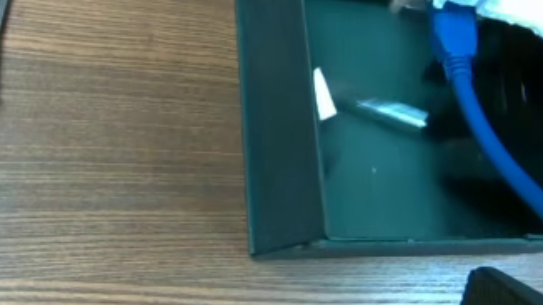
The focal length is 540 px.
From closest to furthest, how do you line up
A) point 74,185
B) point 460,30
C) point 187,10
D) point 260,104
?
point 460,30 < point 74,185 < point 260,104 < point 187,10

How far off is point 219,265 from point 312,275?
0.056m

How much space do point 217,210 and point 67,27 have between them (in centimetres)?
13.5

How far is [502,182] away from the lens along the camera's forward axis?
396 mm

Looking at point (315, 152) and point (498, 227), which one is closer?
point (315, 152)

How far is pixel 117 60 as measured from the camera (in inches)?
11.93

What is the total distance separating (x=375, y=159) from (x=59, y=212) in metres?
0.197

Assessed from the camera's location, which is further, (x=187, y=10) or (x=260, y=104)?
(x=187, y=10)

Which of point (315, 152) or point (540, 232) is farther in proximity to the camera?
point (540, 232)

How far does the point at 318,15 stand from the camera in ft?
1.212

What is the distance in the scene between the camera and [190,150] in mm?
308

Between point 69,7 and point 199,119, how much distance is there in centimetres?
10.0

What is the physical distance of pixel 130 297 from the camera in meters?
0.275

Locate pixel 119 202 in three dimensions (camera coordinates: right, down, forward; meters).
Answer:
(-0.081, 0.026, 0.284)

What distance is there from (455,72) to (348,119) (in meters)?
0.123

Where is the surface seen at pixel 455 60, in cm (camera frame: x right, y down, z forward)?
(7.7, -3.9, 23.6)

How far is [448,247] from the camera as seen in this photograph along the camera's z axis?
11.37 inches

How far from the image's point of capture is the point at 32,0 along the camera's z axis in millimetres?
291

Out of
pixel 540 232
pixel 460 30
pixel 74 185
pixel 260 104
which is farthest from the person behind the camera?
pixel 540 232

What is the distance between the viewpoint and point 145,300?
0.910 feet

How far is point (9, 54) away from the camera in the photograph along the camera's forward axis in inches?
10.94

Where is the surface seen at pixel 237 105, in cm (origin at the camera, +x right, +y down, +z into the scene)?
(-2.1, -2.9, 32.7)

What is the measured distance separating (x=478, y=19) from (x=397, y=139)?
0.132 m
